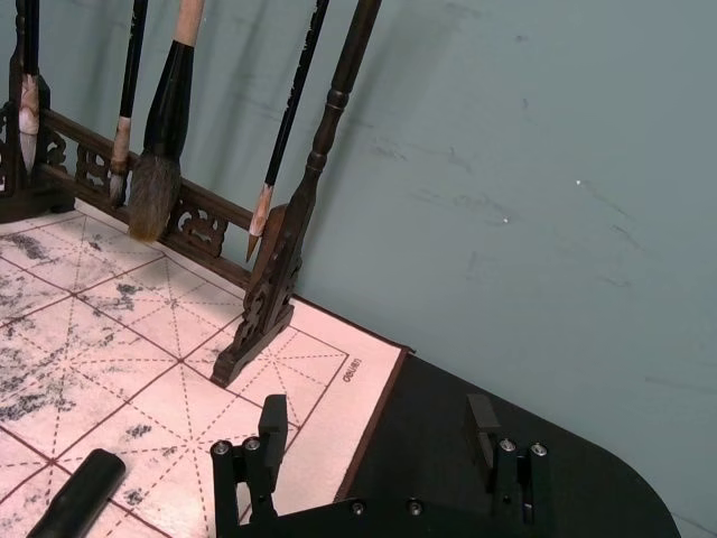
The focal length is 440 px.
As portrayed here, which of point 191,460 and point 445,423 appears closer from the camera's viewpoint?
point 191,460

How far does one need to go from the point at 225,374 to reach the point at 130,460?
0.262ft

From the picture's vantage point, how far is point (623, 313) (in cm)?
37.6

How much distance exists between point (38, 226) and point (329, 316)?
0.27 meters

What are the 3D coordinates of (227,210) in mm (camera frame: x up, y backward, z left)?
(42, -316, 92)

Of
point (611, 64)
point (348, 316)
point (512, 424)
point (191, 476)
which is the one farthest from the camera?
point (348, 316)

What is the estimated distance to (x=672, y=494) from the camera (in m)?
0.42

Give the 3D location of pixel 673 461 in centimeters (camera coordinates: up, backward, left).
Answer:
(-18.0, -40.9, -29.7)

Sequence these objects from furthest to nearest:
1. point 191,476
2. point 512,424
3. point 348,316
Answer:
point 348,316
point 512,424
point 191,476

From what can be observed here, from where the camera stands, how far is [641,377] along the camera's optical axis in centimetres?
39.1

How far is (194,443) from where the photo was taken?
263mm

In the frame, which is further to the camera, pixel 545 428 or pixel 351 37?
pixel 545 428

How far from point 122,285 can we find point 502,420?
0.34 m

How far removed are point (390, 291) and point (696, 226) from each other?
253 millimetres

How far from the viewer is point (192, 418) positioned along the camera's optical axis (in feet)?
0.91

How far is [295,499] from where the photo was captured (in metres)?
0.25

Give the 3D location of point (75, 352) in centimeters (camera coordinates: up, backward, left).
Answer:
(-5.5, -28.8, 18.5)

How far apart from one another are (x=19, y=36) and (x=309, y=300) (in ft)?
1.02

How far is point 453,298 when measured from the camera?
0.41 metres

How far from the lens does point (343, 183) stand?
40.3 cm

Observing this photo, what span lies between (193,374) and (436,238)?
0.23 metres

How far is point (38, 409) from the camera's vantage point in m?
0.25

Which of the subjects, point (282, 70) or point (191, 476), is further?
point (282, 70)
